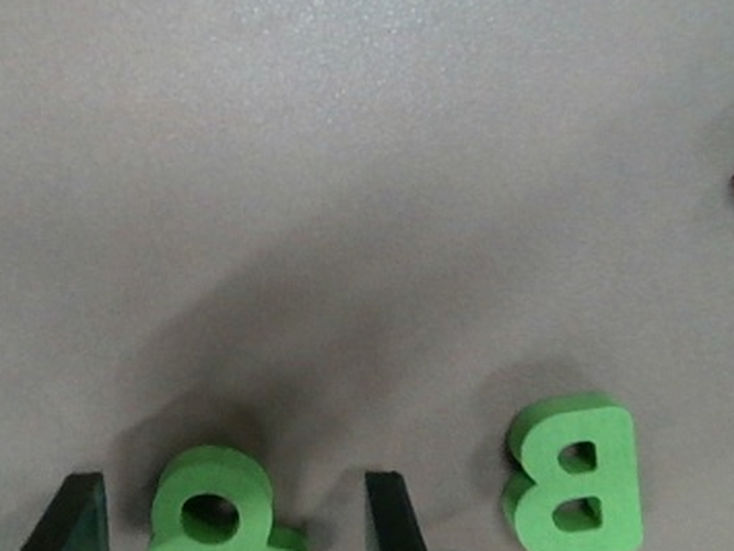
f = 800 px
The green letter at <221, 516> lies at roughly 0.16 m from the camera.
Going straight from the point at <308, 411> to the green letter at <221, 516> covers 0.03 m.
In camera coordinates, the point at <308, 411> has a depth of 0.16 m.
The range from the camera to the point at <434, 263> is 0.16 m.
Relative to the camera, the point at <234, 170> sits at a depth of 0.15 m.
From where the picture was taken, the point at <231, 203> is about 0.15 m away.
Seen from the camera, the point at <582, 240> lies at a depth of 0.16 m.
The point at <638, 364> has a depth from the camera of 0.17 m.
